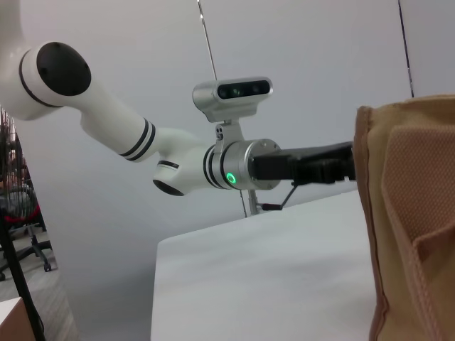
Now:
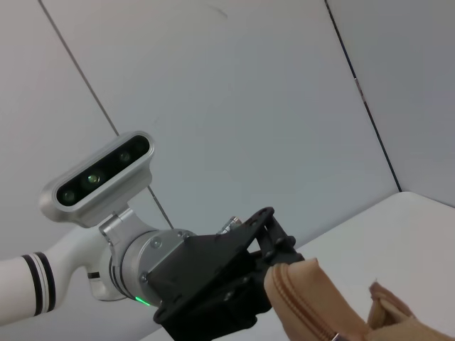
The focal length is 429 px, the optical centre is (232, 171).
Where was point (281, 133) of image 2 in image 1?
[339, 96]
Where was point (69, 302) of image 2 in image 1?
[133, 186]
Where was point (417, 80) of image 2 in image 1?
out of view
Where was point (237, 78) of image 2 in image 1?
[315, 40]
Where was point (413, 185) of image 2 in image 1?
hidden
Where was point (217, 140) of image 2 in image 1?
[286, 86]
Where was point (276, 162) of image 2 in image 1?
[328, 119]
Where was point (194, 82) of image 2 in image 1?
[282, 34]
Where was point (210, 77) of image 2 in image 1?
[295, 34]
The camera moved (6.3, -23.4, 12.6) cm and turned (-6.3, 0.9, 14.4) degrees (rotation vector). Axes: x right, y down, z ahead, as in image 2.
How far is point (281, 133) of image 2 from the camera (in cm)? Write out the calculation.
In image 1: (339, 96)
Lens distortion: small
Corrected for the turn = (339, 96) rotated by (6.3, -0.9, -14.4) degrees = (306, 23)
Disparity in y = 23 − 133 = -110 px
Pixels from centre = 23 − 171 = -148 px
Depth = (focal length × move down − pixels from centre × move ahead) ÷ disparity = (429 × (-23.4) − (-148) × 12.6) ÷ (-110) = (-10038.6 − (-1864.8)) ÷ (-110) = -8173.8 ÷ (-110) = 74.3 cm
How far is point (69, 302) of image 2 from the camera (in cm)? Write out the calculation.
In image 1: (133, 186)
Lens distortion: small
Corrected for the turn = (133, 186) rotated by (6.3, -0.9, -14.4) degrees = (127, 164)
Disparity in y = 164 − 302 = -138 px
Pixels from centre = 164 − 171 = -7 px
Depth = (focal length × move down − pixels from centre × move ahead) ÷ disparity = (429 × (-23.4) − (-7) × 12.6) ÷ (-138) = (-10038.6 − (-88.2)) ÷ (-138) = -9950.4 ÷ (-138) = 72.1 cm
